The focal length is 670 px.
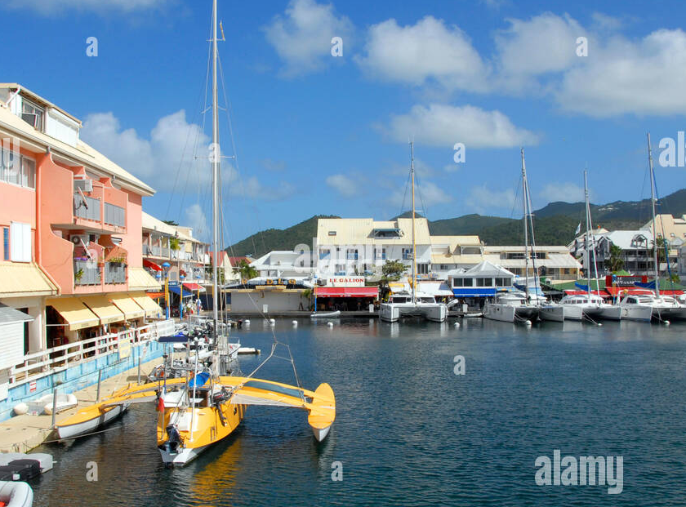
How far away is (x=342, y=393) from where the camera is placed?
34.2m

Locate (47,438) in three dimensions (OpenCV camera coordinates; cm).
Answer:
(-989, 621, 2201)

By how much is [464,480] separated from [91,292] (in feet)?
65.8

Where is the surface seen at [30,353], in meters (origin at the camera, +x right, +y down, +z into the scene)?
(-13.01, 4.16, 27.61)

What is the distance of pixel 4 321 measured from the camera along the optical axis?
2244 centimetres

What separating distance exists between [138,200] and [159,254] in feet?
61.5

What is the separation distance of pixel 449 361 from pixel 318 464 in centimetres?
2713

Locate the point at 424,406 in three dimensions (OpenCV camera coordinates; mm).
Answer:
(3764, 7094, 30700)

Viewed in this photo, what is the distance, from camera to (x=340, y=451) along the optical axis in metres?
22.8

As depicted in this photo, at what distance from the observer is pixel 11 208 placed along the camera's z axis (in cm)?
2627

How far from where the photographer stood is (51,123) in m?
33.0

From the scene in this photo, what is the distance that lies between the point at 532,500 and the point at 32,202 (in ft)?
74.8

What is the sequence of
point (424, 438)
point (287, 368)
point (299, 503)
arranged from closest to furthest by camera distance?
point (299, 503)
point (424, 438)
point (287, 368)

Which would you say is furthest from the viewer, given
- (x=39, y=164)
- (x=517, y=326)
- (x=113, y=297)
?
(x=517, y=326)

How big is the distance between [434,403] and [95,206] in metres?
18.5

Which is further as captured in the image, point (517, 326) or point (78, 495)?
point (517, 326)

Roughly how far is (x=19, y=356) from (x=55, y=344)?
282 inches

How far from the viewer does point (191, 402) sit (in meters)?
21.9

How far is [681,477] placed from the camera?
1989 cm

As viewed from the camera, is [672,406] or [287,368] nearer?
[672,406]

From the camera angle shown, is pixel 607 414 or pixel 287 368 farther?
pixel 287 368

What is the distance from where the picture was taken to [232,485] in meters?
18.9

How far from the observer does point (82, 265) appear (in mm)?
30349
